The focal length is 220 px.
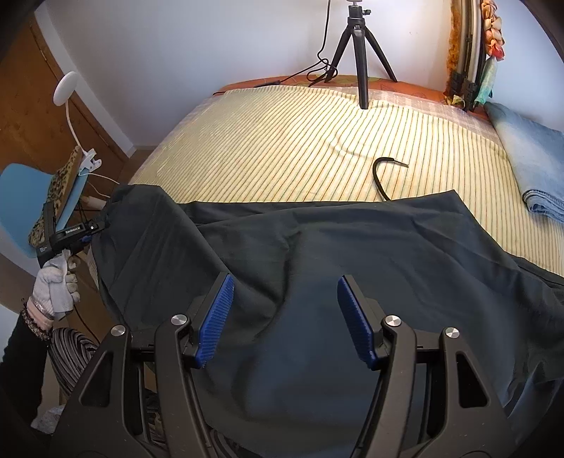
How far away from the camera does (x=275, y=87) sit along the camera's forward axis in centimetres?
43.0

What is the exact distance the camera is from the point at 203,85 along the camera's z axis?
2.029 feet

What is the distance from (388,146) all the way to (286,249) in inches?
7.82

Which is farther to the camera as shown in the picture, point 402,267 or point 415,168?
point 415,168

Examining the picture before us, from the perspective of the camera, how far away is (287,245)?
22.1 cm

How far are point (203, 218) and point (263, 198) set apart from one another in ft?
0.269

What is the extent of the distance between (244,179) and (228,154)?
7.5 cm

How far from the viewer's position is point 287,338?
0.557 ft

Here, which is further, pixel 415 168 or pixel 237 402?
pixel 415 168

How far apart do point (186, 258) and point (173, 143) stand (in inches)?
12.59

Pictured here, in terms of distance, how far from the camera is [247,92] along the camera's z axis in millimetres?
457

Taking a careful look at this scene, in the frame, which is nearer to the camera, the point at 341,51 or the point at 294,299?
the point at 294,299

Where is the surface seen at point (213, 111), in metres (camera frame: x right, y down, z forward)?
(-0.162, -0.264, 0.455)

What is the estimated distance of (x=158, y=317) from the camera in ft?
0.704

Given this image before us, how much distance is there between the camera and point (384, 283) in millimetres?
172

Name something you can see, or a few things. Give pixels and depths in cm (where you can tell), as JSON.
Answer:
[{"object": "black cord", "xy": [375, 174]}, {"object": "blue chair", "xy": [21, 197]}, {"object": "tripod", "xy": [360, 46], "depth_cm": 26.6}, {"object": "pants", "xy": [353, 254], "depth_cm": 19.3}, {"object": "striped sheet", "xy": [282, 141], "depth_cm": 31.6}]

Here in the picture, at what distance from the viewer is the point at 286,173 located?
0.916ft

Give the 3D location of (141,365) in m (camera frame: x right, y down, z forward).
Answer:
(-0.057, 0.058, 0.060)
